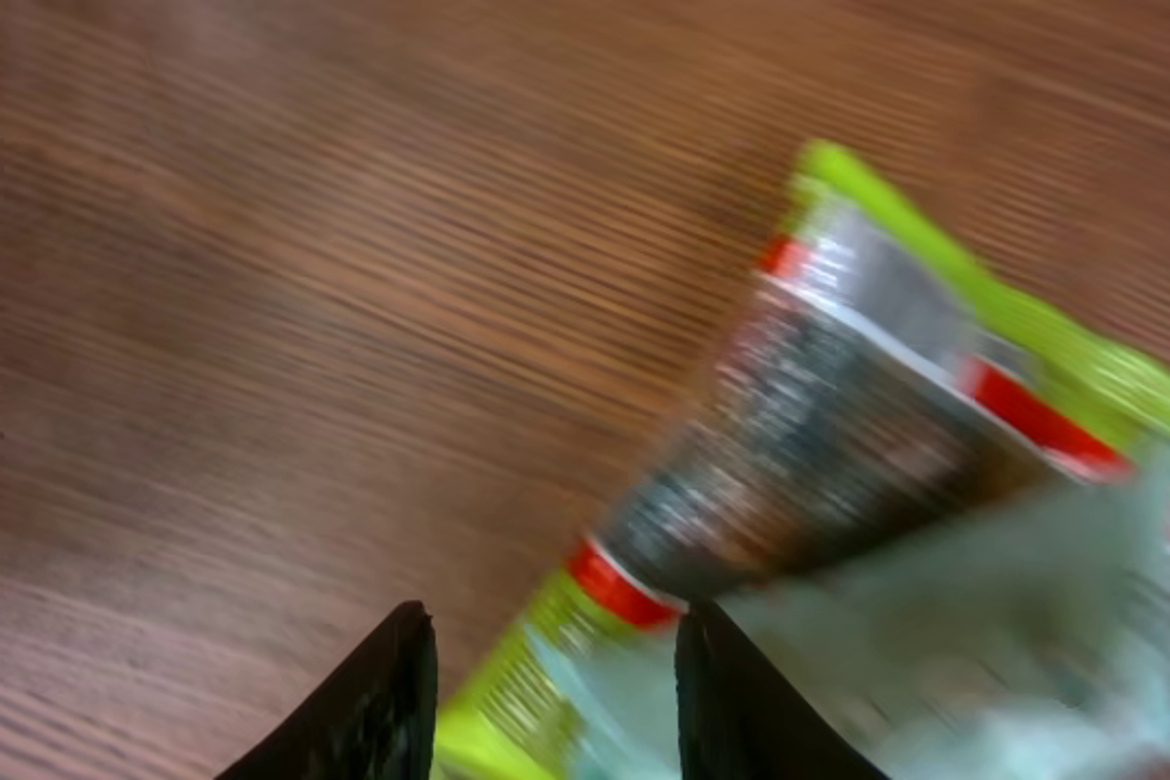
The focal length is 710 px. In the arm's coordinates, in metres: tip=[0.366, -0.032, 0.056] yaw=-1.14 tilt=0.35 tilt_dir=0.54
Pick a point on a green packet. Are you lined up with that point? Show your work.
Green packet: pixel (508, 733)
Going straight down, the gripper lands at: (568, 505)
Error right in the picture ≈ -0.014 m
Error up in the picture ≈ -0.056 m
Picture right, in the arm's axes = (cos(yaw), sin(yaw)) = (cos(-1.14), sin(-1.14)) = (0.418, -0.909)
Picture up, in the arm's axes = (-sin(yaw), cos(yaw)) = (0.909, 0.418)
Move = error right × picture right + error up × picture up = -0.014 × (0.418, -0.909) + (-0.056) × (0.909, 0.418) = (-0.057, -0.011) m
New position = tip + move = (0.366, -0.032) + (-0.057, -0.011) = (0.309, -0.043) m
Distance to move = √((-0.057)² + (-0.011)²) = 0.058 m
Lined up (within 0.02 m)? 0.058 ≥ 0.02, so no
